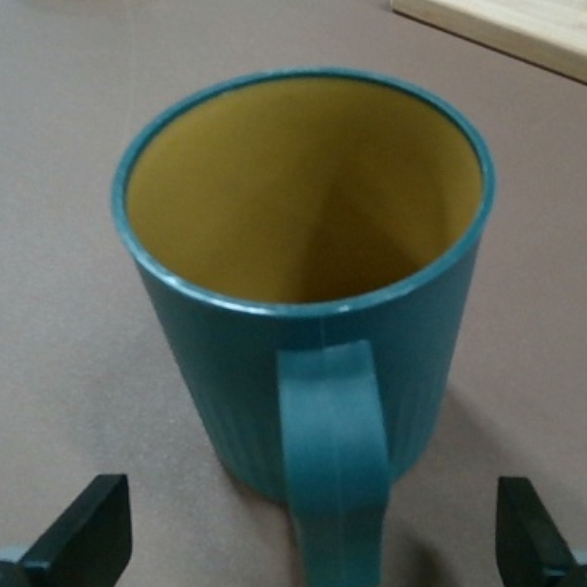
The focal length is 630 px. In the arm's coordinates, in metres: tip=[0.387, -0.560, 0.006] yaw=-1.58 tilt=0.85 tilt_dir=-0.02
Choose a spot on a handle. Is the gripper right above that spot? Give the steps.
Handle: pixel (332, 407)
Spot straight below the gripper: (313, 512)
Gap right in the picture ≈ 0.007 m
Gap up in the picture ≈ -0.010 m (as if seen from straight overhead; perspective puts the point's pixel above the landing spot)
Picture right, in the arm's axes = (cos(yaw), sin(yaw)) = (cos(-1.58), sin(-1.58)) = (-0.009, -1.000)
Picture up, in the arm's axes = (-sin(yaw), cos(yaw)) = (1.000, -0.009)
Move = gap right × picture right + gap up × picture up = 0.007 × (-0.009, -1.000) + (-0.010) × (1.000, -0.009) = (-0.010, -0.007) m
Target = tip + move = (0.387, -0.560) + (-0.010, -0.007) = (0.377, -0.567) m
Distance to move = √((-0.010)² + (-0.007)²) = 0.012 m
Lined up (within 0.02 m)? 0.012 < 0.02, so yes
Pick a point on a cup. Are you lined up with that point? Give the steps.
Cup: pixel (303, 209)
Spot straight below the gripper: (313, 512)
Gap right in the picture ≈ -0.004 m
Gap up in the picture ≈ 0.078 m
Picture right, in the arm's axes = (cos(yaw), sin(yaw)) = (cos(-1.58), sin(-1.58)) = (-0.009, -1.000)
Picture up, in the arm's axes = (-sin(yaw), cos(yaw)) = (1.000, -0.009)
Move = gap right × picture right + gap up × picture up = -0.004 × (-0.009, -1.000) + 0.078 × (1.000, -0.009) = (0.078, 0.003) m
Target = tip + move = (0.387, -0.560) + (0.078, 0.003) = (0.465, -0.557) m
Distance to move = √(0.078² + 0.003²) = 0.078 m
Lined up (within 0.02 m)? 0.078 ≥ 0.02, so no
